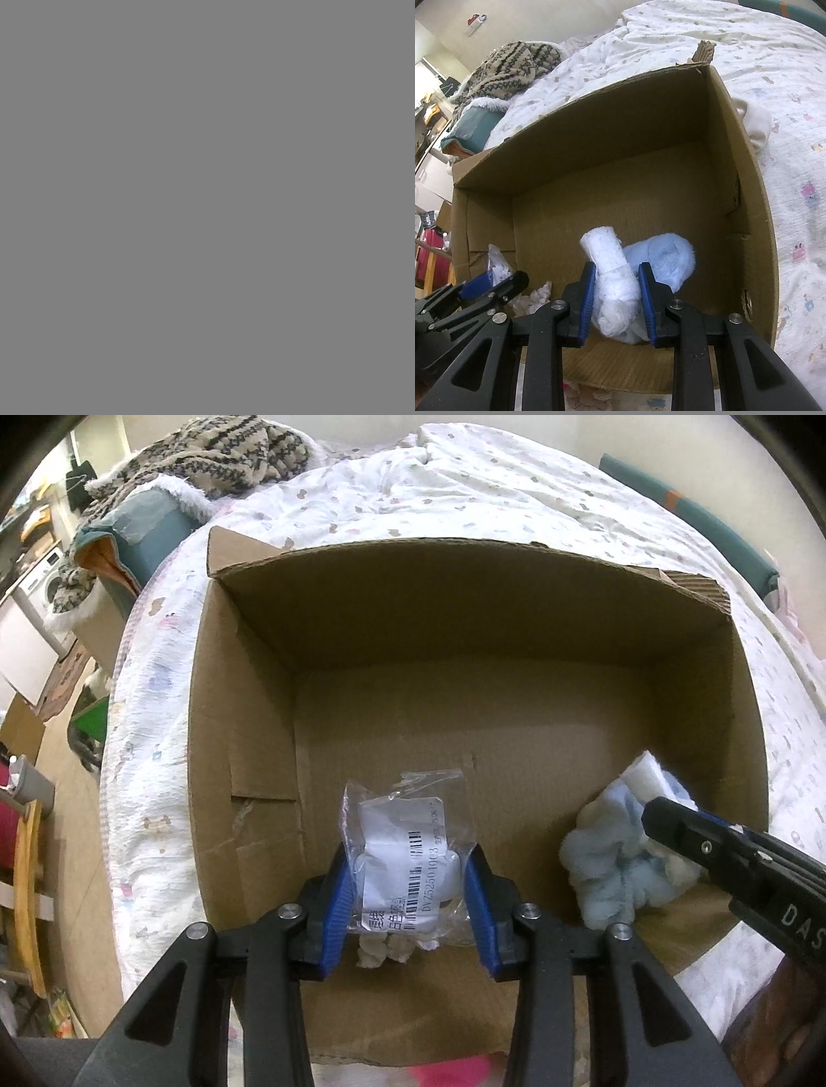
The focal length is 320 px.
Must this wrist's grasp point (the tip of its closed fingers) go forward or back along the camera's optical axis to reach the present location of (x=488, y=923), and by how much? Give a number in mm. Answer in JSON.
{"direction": "back", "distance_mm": 56}

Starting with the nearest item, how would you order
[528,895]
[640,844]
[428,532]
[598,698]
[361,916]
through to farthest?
1. [361,916]
2. [640,844]
3. [528,895]
4. [598,698]
5. [428,532]

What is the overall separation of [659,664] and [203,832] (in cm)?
29.9

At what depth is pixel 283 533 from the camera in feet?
1.10

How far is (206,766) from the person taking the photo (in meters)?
0.09

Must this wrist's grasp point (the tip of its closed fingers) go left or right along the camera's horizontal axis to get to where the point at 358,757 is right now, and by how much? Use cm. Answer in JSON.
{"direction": "left", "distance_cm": 3.0}

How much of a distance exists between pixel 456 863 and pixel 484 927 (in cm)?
3.4

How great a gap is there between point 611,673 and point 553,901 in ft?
0.56

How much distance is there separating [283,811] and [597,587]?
0.625 feet

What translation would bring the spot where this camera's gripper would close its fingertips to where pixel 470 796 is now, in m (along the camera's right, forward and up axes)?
(0.036, 0.053, 0.017)

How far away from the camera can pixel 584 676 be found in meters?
0.20

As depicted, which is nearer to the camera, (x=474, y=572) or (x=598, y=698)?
(x=474, y=572)

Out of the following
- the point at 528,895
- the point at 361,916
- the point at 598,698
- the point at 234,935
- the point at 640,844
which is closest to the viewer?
the point at 234,935

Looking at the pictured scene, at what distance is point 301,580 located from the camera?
0.10 m

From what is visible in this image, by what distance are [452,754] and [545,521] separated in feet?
1.88

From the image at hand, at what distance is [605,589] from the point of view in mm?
111

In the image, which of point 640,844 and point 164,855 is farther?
point 164,855

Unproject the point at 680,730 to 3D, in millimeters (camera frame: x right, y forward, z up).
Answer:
(204, 173, 28)

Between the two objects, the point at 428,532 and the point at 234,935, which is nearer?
the point at 234,935

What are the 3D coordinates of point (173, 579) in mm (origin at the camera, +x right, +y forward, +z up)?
(-274, 244, 217)

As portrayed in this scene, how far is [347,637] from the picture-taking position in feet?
0.50

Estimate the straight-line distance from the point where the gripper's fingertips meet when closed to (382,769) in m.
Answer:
0.07

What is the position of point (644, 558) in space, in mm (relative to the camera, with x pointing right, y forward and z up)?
(492, 417, 433)

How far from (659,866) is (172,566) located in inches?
21.10

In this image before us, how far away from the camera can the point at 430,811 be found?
11.1 cm

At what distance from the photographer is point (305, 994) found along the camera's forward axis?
0.14 metres

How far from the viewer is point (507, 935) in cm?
7.0
